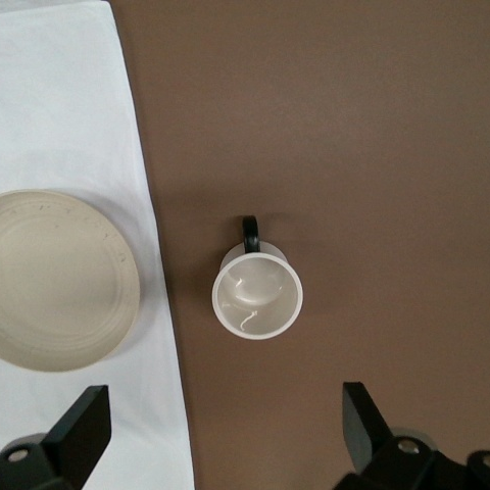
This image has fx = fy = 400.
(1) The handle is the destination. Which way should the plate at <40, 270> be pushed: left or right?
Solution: Right.
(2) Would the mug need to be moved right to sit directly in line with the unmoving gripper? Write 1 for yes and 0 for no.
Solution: 0
